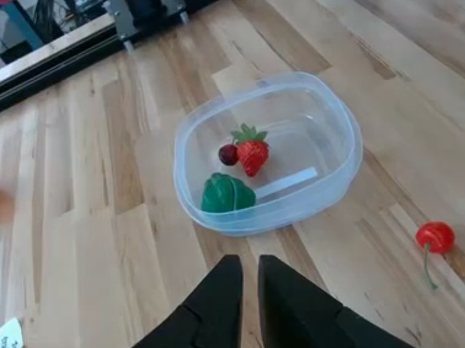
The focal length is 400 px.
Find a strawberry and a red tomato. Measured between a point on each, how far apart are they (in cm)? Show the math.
Strawberry: pixel (247, 139), depth ≈ 41.2 cm
Red tomato: pixel (436, 234), depth ≈ 29.2 cm
Gap in the image plane ≈ 15.8 cm
Depth gap = 41.2 - 29.2 = 12.0 cm
Straight-line distance = sqrt(gap in the image plane^2 + depth gap^2) = sqrt(15.8^2 + 12.0^2) = 19.8 cm
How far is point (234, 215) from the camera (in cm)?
34.2
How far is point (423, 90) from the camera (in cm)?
40.0
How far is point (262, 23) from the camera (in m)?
0.580
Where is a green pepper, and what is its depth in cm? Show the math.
Position in the image: (229, 196)
Edges: (204, 192), (254, 192)
Apparent size = 254 - 204 = 50 px
Real size ≈ 4.5 cm
Depth = focal length * real size / apparent size = 400 * 4.5 / 50 = 36.0 cm
